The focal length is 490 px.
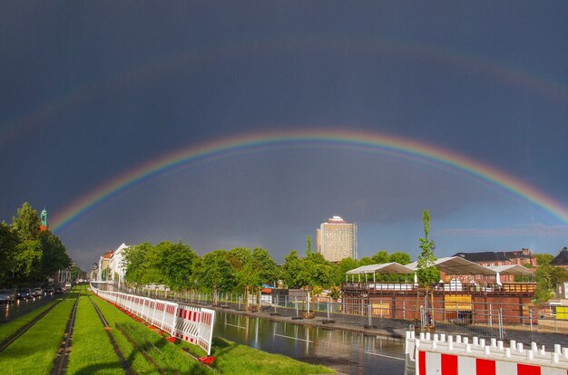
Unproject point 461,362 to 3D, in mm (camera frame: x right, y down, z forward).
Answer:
(1787, 1768, 4926)

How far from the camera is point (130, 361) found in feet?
42.1

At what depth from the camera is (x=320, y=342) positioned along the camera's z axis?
71.5 feet

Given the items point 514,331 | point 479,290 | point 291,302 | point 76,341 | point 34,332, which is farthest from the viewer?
point 291,302

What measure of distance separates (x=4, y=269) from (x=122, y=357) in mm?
55520

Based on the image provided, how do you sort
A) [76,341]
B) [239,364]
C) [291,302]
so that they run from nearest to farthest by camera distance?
[239,364] < [76,341] < [291,302]

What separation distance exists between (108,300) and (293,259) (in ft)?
85.0

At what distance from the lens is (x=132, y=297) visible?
1425 inches

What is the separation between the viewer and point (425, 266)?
103 feet

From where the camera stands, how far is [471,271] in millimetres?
47125

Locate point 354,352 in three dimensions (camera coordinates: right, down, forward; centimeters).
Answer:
(261, 615, 1817)

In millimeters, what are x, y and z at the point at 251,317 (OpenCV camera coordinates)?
(-2733, 11049, 41500)

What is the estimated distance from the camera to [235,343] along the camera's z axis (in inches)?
741

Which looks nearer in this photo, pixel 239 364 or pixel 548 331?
pixel 239 364

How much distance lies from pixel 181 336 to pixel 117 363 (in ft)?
20.3

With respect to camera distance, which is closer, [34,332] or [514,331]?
[34,332]

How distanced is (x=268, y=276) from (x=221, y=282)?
9.67 m

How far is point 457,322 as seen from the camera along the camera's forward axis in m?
37.3

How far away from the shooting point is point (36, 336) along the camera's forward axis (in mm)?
19812

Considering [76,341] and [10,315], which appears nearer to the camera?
[76,341]

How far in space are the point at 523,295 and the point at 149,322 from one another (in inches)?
1336

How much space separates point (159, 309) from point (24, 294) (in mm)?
59012

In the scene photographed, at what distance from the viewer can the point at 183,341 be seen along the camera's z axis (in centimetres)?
1864
